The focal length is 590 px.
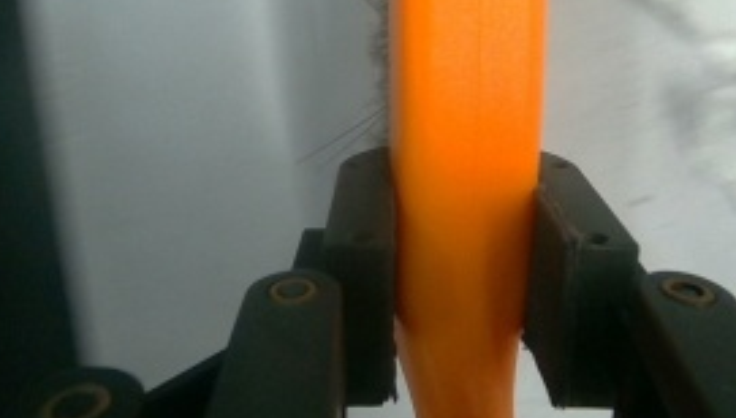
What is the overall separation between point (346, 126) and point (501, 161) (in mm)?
75

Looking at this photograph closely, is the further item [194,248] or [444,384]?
[194,248]

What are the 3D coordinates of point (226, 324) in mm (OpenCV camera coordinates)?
(-37, 30, 159)

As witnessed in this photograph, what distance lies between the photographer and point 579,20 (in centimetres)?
15.5

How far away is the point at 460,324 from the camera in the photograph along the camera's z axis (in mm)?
91

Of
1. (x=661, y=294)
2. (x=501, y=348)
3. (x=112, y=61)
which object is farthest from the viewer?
(x=112, y=61)

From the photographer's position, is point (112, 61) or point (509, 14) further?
point (112, 61)

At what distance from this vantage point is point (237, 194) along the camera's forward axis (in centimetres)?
15.6

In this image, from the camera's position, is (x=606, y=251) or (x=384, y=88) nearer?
(x=606, y=251)

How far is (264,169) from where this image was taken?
156 mm

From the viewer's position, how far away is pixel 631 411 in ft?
0.239

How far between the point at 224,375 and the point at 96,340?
0.115 metres

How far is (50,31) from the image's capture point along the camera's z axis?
15.1 centimetres

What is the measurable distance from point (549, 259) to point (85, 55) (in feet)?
0.423

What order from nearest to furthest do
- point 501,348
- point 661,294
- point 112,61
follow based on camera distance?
1. point 661,294
2. point 501,348
3. point 112,61

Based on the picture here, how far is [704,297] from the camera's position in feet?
0.228

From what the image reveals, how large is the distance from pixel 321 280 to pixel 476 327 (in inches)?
1.16

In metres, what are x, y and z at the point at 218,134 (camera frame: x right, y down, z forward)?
(-0.038, -0.020, 0.154)

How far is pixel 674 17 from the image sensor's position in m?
0.156

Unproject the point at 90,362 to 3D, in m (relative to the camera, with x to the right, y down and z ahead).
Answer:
(-0.071, 0.039, 0.160)

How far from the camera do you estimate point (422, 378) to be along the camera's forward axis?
0.096m

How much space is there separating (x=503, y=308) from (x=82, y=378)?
5.7 centimetres

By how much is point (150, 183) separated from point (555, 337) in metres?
0.113
